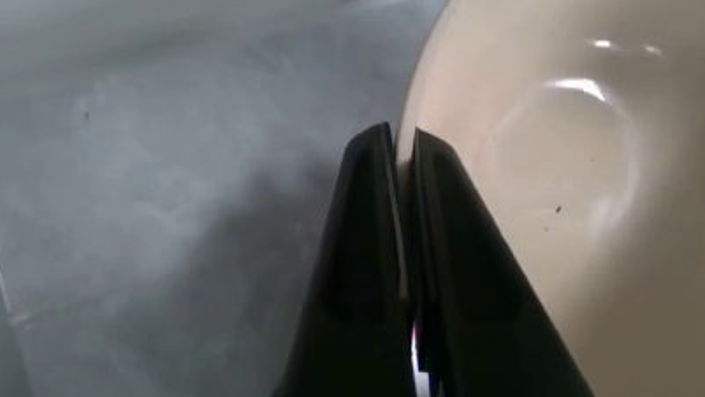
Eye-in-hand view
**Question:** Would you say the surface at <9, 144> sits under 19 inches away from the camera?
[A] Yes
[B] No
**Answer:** B

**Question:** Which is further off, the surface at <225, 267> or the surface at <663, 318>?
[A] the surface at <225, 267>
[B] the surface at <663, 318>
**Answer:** A

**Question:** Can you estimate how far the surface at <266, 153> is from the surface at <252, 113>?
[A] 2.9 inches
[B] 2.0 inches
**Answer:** B

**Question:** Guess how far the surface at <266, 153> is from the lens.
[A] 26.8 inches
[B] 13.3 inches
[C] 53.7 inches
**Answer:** A

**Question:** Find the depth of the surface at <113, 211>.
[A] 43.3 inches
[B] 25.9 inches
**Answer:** B

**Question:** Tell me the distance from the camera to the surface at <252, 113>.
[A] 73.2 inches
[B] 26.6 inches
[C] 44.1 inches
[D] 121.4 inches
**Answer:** B

